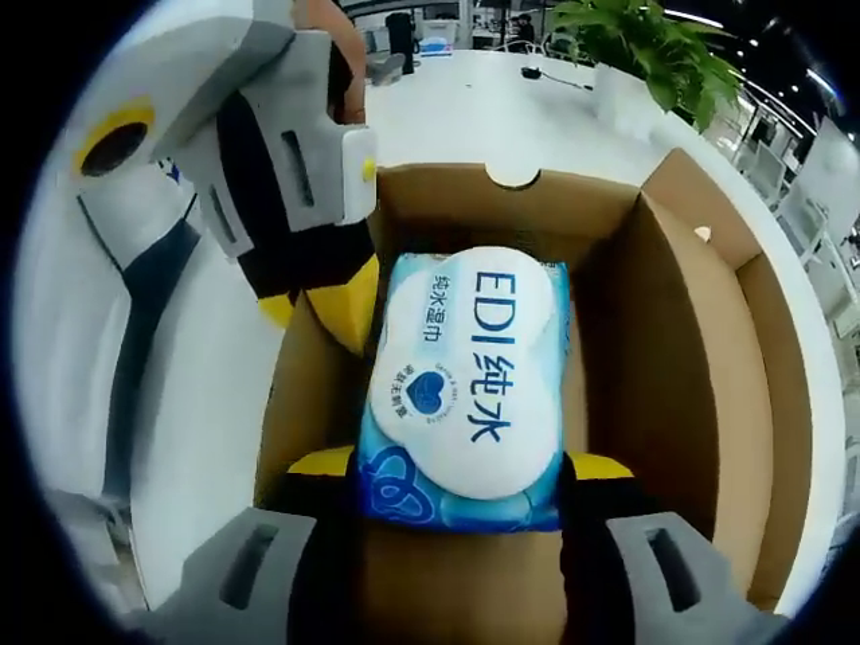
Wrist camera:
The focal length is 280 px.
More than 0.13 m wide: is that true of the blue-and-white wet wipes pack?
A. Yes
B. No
B
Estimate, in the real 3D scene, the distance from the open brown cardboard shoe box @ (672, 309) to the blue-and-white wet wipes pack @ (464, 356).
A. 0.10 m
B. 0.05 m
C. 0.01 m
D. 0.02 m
A
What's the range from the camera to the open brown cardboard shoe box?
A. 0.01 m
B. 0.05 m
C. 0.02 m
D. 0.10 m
D
